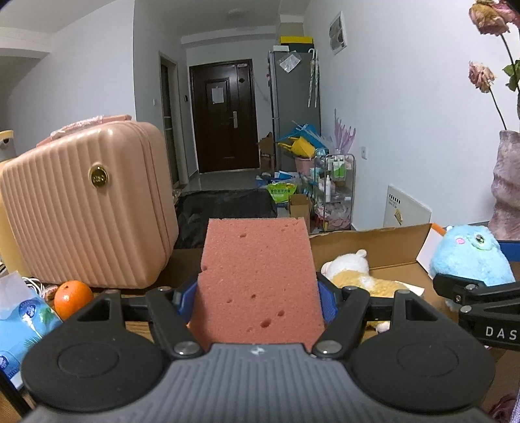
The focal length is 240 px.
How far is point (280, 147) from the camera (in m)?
2.72
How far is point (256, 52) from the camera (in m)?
3.77
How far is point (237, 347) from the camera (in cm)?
6.0
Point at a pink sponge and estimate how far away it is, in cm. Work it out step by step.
Location: (257, 280)
Endpoints: (197, 282), (317, 284)
Apparent size = √((317 - 197)² + (284 - 282)²) = 120 px
Actual size ≈ 6.6 cm
Distance from the camera = focal length × actual size / apparent size = 240 × 6.6 / 120 = 13.2 cm
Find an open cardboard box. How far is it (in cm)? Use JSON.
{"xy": [367, 241], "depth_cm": 31.7}
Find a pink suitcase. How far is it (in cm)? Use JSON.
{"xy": [84, 205], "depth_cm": 25.4}
